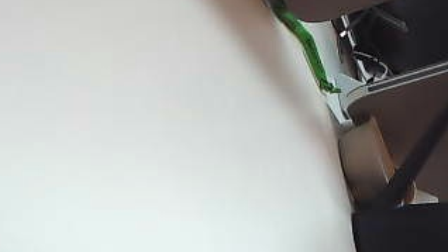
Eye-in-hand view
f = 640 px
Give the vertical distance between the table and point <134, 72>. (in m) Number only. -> 0.00
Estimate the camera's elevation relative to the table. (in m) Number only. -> 0.12
